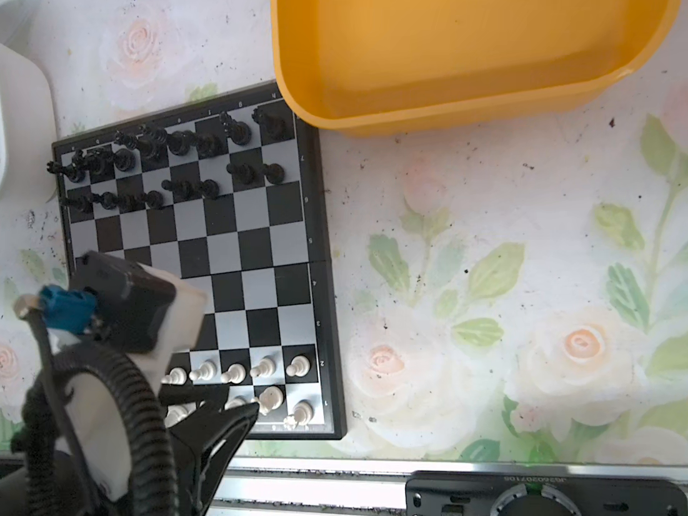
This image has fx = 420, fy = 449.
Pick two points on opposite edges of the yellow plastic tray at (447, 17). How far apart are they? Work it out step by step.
Actual size ≈ 24.4 cm
Edge pixels: (273, 22), (672, 22)
Size in pixels = 672 − 273 = 399 px
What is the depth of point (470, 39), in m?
0.315
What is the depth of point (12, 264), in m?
0.473
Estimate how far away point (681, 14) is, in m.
0.279
